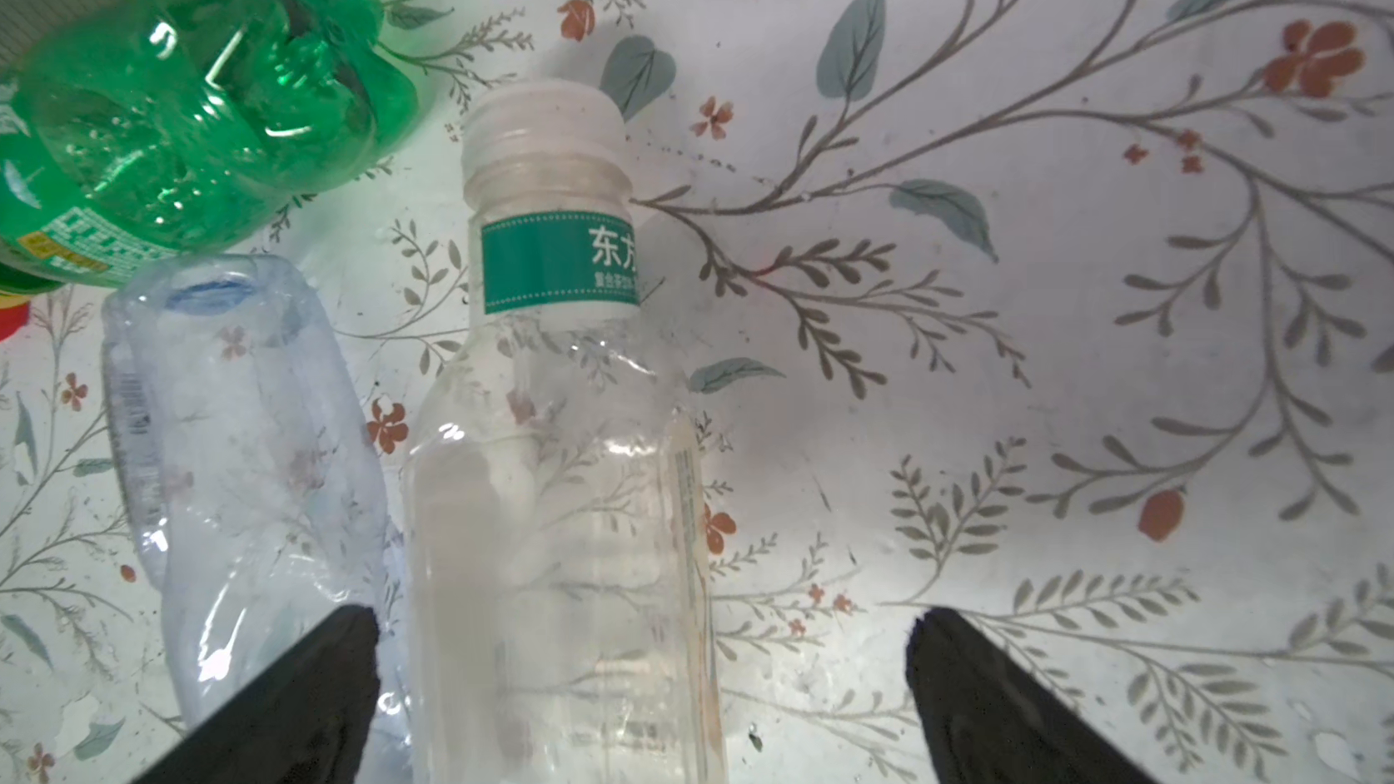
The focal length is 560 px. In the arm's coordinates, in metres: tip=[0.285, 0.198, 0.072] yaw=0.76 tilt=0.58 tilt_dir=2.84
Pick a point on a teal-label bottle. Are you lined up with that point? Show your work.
Teal-label bottle: at (555, 486)
Going straight down, the gripper lands at: (670, 612)
Error right in the image: about -0.022 m
Error up in the image: about 0.022 m
Image right, in the arm's axes = (cos(yaw), sin(yaw)) = (cos(0.76), sin(0.76)) = (0.725, 0.689)
Image up, in the arm's axes = (-sin(yaw), cos(yaw)) = (-0.689, 0.725)
Move = error right * image right + error up * image up = -0.022 * (0.725, 0.689) + 0.022 * (-0.689, 0.725) = (-0.031, 0.001) m
New position = tip + move = (0.285, 0.198) + (-0.031, 0.001) = (0.254, 0.199) m
Distance to move = sqrt((-0.031)^2 + 0.001^2) = 0.031 m
Lined up (within 0.02 m)? 0.031 >= 0.02, so no
